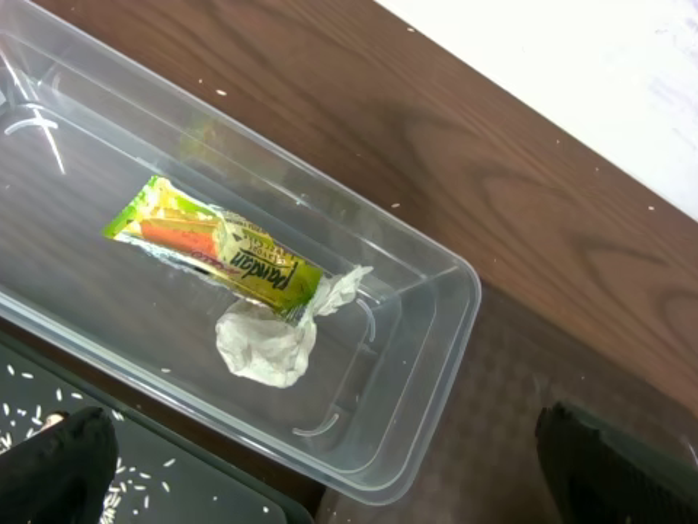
Q1. Estimate the left/right move needed to align the gripper with the yellow-green snack wrapper. [inches]
A1. 3.2 inches left.

Q2. How much approach distance remains between the fingertips and the yellow-green snack wrapper in inches?
A2. About 8.1 inches.

Q3. how much to nudge the hand left or right for the white tissue
[inches]
A3. 1.3 inches left.

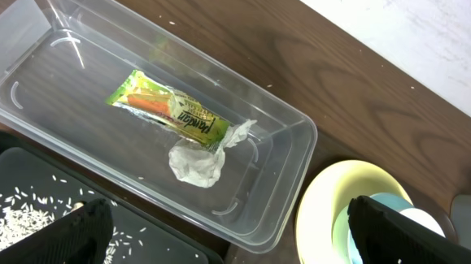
Q4. Estimate the left/right move needed to align the gripper with the yellow plate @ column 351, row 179. [inches]
A4. 6.5 inches right.

Q5. How much approach distance remains between the fingertips and the yellow plate in inches?
A5. About 8.3 inches.

Q6. how much to nudge the hand left or right for the snack wrapper @ column 163, row 105
[inches]
A6. 2.9 inches left.

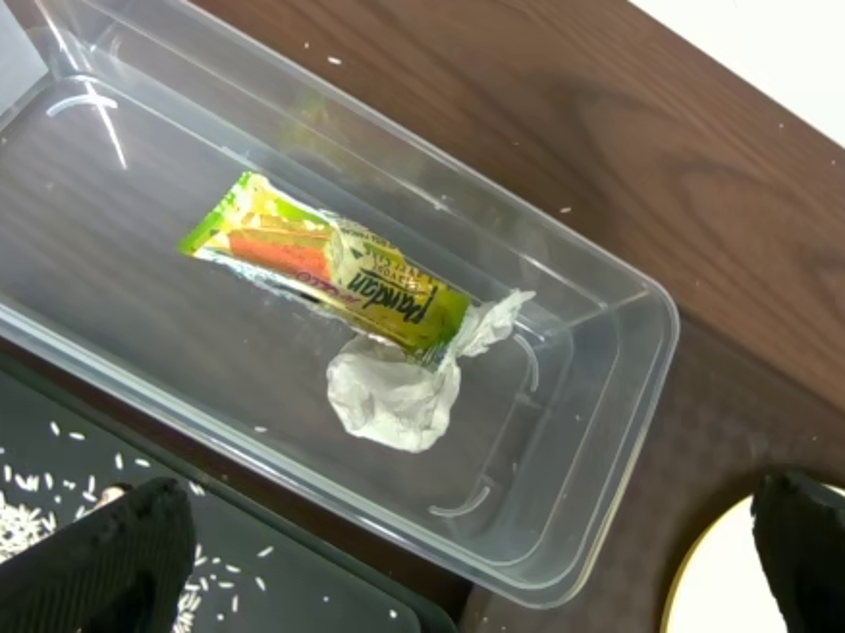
Q7. Estimate the left/right move needed to align the gripper with the yellow-green snack wrapper. [inches]
A7. 3.3 inches left.

Q8. How much approach distance remains between the fingertips and the white tissue in inches?
A8. About 6.4 inches.

Q9. how much to nudge the hand left or right for the white tissue
[inches]
A9. 1.3 inches left.

